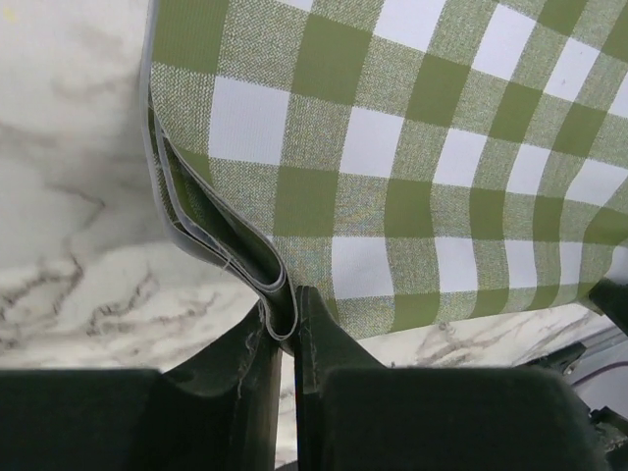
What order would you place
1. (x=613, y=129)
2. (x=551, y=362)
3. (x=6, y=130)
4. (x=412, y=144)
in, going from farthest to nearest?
(x=551, y=362) > (x=613, y=129) > (x=412, y=144) > (x=6, y=130)

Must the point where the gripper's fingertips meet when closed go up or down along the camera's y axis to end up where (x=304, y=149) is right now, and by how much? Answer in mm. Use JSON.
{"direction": "up", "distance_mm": 52}

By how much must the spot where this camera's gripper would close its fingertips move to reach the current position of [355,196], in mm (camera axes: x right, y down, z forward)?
(24, -36, 25)

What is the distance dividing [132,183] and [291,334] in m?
0.07

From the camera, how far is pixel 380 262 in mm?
183

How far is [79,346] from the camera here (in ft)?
0.54

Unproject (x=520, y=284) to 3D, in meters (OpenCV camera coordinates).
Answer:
(0.118, 0.028, 0.242)

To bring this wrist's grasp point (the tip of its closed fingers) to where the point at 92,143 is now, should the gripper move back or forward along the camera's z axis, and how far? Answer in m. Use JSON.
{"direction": "back", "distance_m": 0.026}

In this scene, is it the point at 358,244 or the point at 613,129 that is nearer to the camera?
the point at 358,244

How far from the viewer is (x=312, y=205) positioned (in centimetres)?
16.6

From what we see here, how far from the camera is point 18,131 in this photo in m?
0.11

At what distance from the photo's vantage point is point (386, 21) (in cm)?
14.4

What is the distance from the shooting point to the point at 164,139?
0.13 meters

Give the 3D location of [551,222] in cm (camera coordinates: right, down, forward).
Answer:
(14.2, -0.8, 25.3)

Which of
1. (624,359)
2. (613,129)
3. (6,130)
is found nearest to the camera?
(6,130)

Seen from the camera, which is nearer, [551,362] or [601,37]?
[601,37]

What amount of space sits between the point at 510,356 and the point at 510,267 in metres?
0.24

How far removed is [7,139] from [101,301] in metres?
0.07

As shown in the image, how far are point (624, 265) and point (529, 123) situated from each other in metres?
0.15

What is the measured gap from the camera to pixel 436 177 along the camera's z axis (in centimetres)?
19.0

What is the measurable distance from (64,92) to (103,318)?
87 millimetres

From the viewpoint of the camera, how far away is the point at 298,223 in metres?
0.17

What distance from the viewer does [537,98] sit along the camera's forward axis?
0.20m

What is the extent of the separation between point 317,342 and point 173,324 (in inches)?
4.36

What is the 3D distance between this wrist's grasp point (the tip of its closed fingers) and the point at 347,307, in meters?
0.04

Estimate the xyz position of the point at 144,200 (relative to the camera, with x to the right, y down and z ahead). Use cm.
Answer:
(-5.7, -1.2, 14.2)

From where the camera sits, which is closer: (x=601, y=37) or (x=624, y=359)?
(x=601, y=37)
